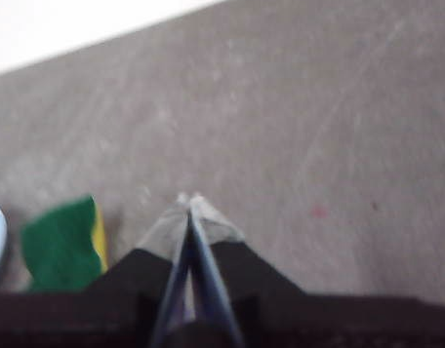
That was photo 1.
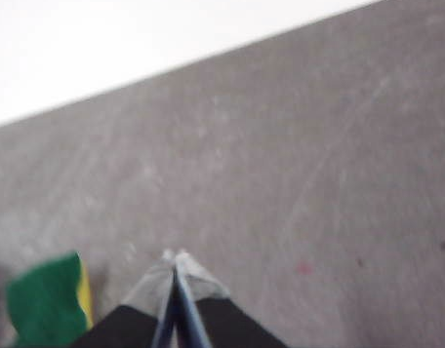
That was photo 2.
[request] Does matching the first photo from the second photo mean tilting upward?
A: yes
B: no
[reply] B: no
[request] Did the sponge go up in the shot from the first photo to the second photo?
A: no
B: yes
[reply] A: no
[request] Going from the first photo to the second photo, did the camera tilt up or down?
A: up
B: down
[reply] A: up
